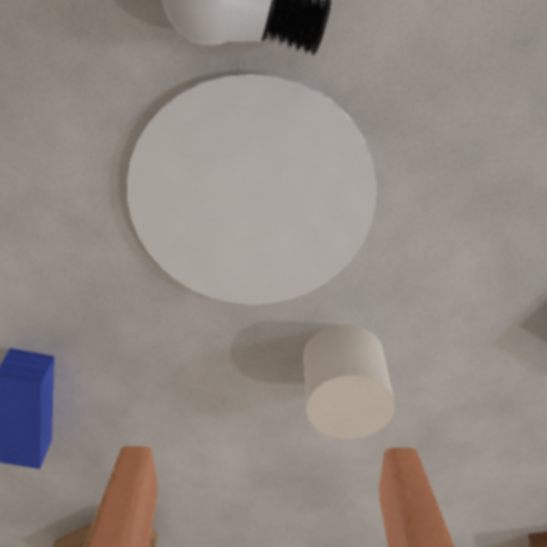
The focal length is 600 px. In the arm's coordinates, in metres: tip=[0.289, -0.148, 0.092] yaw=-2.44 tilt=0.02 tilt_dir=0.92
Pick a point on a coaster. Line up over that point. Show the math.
Coaster: at (251, 188)
Where the gripper would land: (271, 212)
Error right in the image ≈ -0.008 m
Error up in the image ≈ 0.009 m
Image right, in the arm's axes = (cos(yaw), sin(yaw)) = (cos(-2.44), sin(-2.44)) = (-0.764, -0.645)
Image up, in the arm's axes = (-sin(yaw), cos(yaw)) = (0.645, -0.764)
Move = error right × image right + error up × image up = -0.008 × (-0.764, -0.645) + 0.009 × (0.645, -0.764) = (0.012, -0.002) m
Target = tip + move = (0.289, -0.148) + (0.012, -0.002) = (0.301, -0.150) m
Distance to move = √(0.012² + (-0.002)²) = 0.012 m
Lined up before the move (within 0.02 m)? 0.012 < 0.02, so yes
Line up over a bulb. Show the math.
Bulb: at (238, 3)
Where the gripper would land: (271, 212)
Error right in the image ≈ -0.010 m
Error up in the image ≈ 0.074 m
Image right, in the arm's axes = (cos(yaw), sin(yaw)) = (cos(-2.44), sin(-2.44)) = (-0.764, -0.645)
Image up, in the arm's axes = (-sin(yaw), cos(yaw)) = (0.645, -0.764)
Move = error right × image right + error up × image up = -0.010 × (-0.764, -0.645) + 0.074 × (0.645, -0.764) = (0.055, -0.050) m
Target = tip + move = (0.289, -0.148) + (0.055, -0.050) = (0.344, -0.198) m
Distance to move = √(0.055² + (-0.050)²) = 0.074 m
Lined up before the move (within 0.02 m)? 0.074 ≥ 0.02, so no
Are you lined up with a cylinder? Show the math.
Cylinder: at (347, 383)
Where the gripper would land: (271, 212)
Error right in the image ≈ 0.029 m
Error up in the image ≈ -0.059 m
Image right, in the arm's axes = (cos(yaw), sin(yaw)) = (cos(-2.44), sin(-2.44)) = (-0.764, -0.645)
Image up, in the arm's axes = (-sin(yaw), cos(yaw)) = (0.645, -0.764)
Move = error right × image right + error up × image up = 0.029 × (-0.764, -0.645) + (-0.059) × (0.645, -0.764) = (-0.060, 0.026) m
Target = tip + move = (0.289, -0.148) + (-0.060, 0.026) = (0.229, -0.122) m
Distance to move = √((-0.060)² + 0.026²) = 0.065 m
Lined up (within 0.02 m)? 0.065 ≥ 0.02, so no
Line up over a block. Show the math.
Block: at (25, 407)
Where the gripper would land: (271, 212)
Error right in the image ≈ -0.109 m
Error up in the image ≈ -0.089 m
Image right, in the arm's axes = (cos(yaw), sin(yaw)) = (cos(-2.44), sin(-2.44)) = (-0.764, -0.645)
Image up, in the arm's axes = (-sin(yaw), cos(yaw)) = (0.645, -0.764)
Move = error right × image right + error up × image up = -0.109 × (-0.764, -0.645) + (-0.089) × (0.645, -0.764) = (0.026, 0.138) m
Target = tip + move = (0.289, -0.148) + (0.026, 0.138) = (0.315, -0.010) m
Distance to move = √(0.026² + 0.138²) = 0.140 m
Lined up before the move (within 0.02 m)? 0.140 ≥ 0.02, so no
